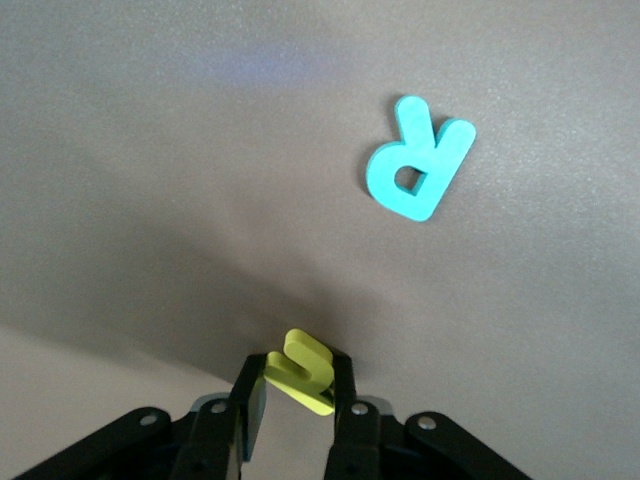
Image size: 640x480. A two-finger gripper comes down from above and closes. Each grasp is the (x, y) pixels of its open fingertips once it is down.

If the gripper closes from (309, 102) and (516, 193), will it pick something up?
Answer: Yes

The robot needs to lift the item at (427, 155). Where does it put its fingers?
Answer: [[344, 126], [475, 191]]

